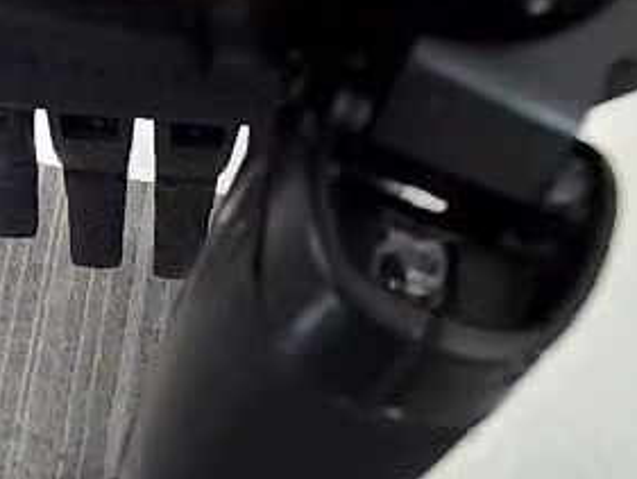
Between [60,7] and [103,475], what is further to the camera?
[103,475]

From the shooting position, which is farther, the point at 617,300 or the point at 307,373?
the point at 617,300

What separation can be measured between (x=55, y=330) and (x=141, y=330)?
0.233 feet

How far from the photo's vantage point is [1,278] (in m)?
0.54

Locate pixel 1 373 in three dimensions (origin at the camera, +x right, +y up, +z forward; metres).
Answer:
(-0.255, -0.108, 0.516)

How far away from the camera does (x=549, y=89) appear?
5.7 cm

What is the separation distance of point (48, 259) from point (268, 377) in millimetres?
540

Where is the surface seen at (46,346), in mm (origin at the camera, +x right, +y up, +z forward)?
(-223, -87, 532)

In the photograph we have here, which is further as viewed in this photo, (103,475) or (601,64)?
(103,475)

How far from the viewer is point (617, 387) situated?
17.10 inches

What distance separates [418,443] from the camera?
0.06 metres

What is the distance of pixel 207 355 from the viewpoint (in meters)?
0.06

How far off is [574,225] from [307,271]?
0.075 ft

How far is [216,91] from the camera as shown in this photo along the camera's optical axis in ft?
0.24

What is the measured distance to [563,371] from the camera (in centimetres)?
49.4

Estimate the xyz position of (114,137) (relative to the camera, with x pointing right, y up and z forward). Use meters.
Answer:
(-0.032, 0.016, 0.105)

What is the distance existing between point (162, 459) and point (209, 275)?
0.077 ft

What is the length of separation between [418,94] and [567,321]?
0.070ft

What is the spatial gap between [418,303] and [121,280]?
0.54 metres

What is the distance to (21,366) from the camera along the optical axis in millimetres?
522

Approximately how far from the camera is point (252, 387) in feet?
0.20
